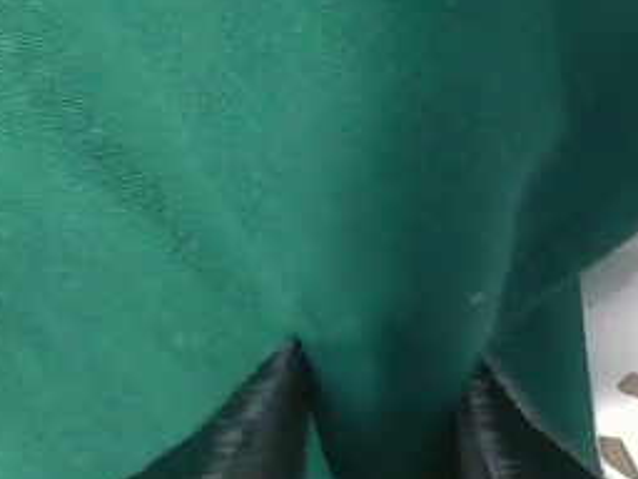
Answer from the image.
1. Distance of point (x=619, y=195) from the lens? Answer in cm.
13.1 cm.
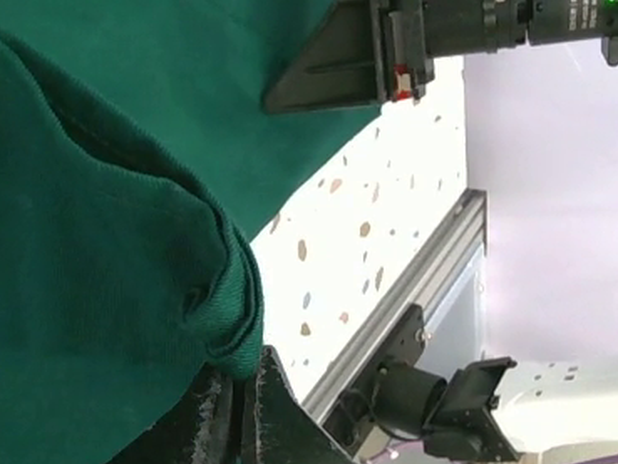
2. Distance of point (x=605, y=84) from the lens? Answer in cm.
66.2 cm.
